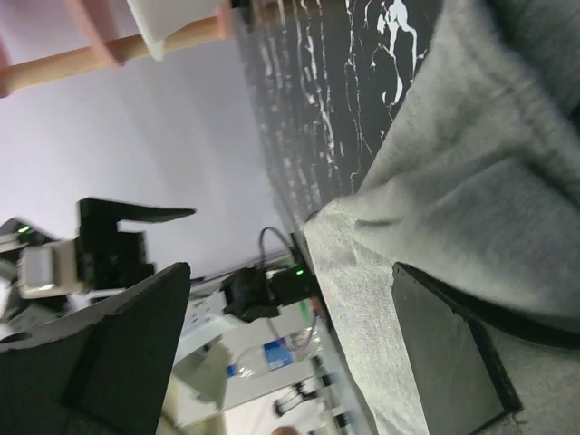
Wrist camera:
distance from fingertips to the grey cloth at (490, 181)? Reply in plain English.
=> The grey cloth lies roughly 8.4 cm from the fingertips.
